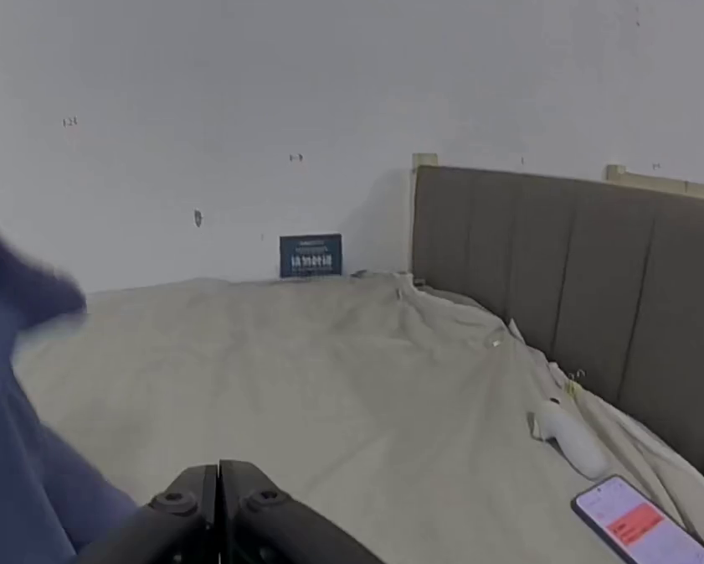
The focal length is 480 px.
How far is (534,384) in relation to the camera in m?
0.664

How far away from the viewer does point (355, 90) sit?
1.251 meters

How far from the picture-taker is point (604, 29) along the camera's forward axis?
4.753 feet

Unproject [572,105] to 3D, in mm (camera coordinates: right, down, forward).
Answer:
(778, -573, 1474)

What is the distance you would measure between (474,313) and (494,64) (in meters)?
0.881

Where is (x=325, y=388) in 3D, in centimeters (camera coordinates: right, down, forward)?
(-3.5, 15.3, 68.1)

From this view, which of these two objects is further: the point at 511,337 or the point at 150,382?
the point at 511,337

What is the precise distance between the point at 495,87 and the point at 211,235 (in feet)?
3.171

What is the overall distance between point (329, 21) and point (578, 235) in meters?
0.904

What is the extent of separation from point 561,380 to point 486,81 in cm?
103.2

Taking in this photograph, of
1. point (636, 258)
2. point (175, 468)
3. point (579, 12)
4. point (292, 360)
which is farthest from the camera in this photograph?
point (579, 12)

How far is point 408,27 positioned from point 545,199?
790mm

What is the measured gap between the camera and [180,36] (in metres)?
1.074

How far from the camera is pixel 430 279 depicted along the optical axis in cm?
116.6

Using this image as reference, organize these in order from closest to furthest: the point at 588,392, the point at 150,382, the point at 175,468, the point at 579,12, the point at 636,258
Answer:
the point at 175,468, the point at 636,258, the point at 588,392, the point at 150,382, the point at 579,12

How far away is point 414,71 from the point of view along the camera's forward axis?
4.225 ft

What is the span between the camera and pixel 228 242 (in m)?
1.250

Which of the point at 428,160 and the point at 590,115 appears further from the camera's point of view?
the point at 590,115

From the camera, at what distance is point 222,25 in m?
1.100

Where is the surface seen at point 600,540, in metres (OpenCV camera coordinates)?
(0.263, 0.251, 0.402)

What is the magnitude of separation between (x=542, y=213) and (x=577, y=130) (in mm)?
979

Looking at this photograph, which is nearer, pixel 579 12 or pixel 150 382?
pixel 150 382

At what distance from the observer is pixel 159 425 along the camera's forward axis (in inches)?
21.95
